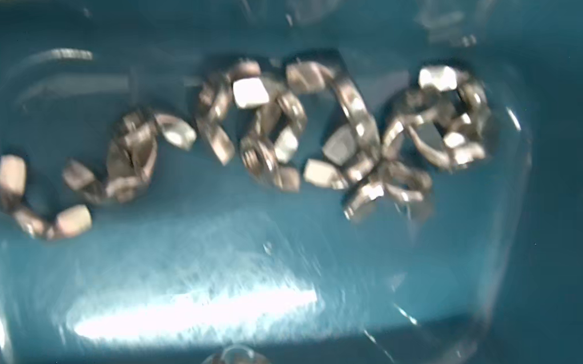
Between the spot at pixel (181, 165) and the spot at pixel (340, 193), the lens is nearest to the spot at pixel (181, 165).
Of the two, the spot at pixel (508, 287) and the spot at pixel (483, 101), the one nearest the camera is the spot at pixel (483, 101).
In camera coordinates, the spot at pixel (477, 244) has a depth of 18.8 centimeters.
